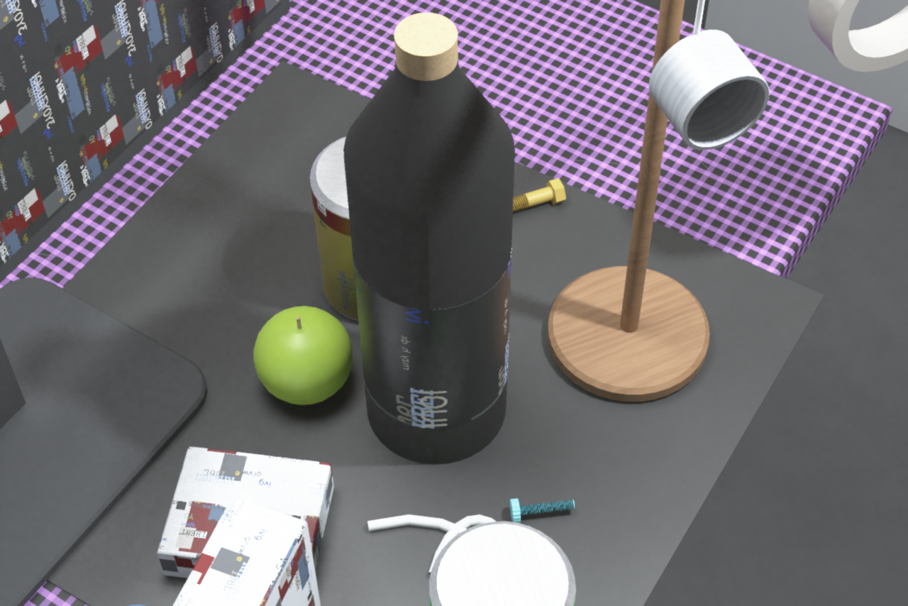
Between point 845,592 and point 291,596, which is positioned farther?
point 845,592

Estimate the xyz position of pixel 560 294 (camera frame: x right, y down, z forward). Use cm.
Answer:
(7.0, -0.6, 102.1)

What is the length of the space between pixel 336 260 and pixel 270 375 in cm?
8.5

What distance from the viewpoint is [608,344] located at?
0.99 meters

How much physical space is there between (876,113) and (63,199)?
591mm

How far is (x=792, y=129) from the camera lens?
44.51 inches

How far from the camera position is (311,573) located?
75.7 centimetres

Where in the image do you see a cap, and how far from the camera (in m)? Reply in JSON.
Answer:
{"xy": [699, 78], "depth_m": 0.627}

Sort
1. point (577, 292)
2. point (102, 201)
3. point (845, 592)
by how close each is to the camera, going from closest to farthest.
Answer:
point (577, 292), point (102, 201), point (845, 592)

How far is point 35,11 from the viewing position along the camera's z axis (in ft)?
2.64

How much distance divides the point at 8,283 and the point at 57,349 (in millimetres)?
69

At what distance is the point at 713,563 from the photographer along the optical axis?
1910mm

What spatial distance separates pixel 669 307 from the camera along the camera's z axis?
39.82 inches

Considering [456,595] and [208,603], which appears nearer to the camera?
[208,603]

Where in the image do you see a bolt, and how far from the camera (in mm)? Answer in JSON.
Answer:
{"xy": [541, 196], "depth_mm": 1075}

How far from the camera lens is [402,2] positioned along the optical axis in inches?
47.96

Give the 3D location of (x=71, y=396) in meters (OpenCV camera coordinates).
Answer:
(-0.240, 0.058, 0.977)

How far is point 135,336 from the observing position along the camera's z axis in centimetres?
100.5

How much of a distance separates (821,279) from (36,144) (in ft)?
5.00
